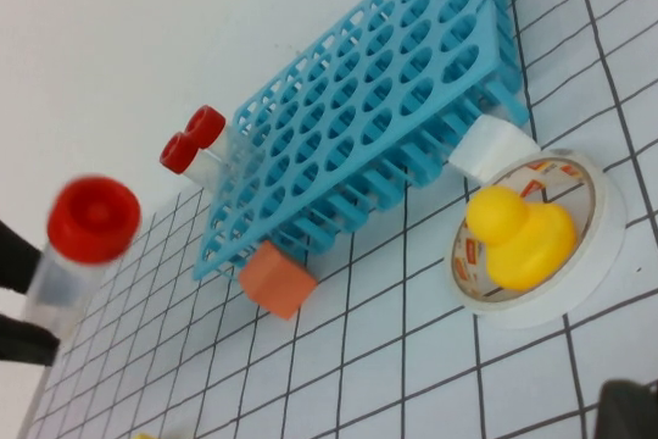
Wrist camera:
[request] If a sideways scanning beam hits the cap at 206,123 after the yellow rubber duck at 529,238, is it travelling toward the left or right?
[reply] left
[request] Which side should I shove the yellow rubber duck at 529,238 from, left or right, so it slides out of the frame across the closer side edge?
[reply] left
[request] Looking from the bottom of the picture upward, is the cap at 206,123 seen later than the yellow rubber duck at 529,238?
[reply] yes
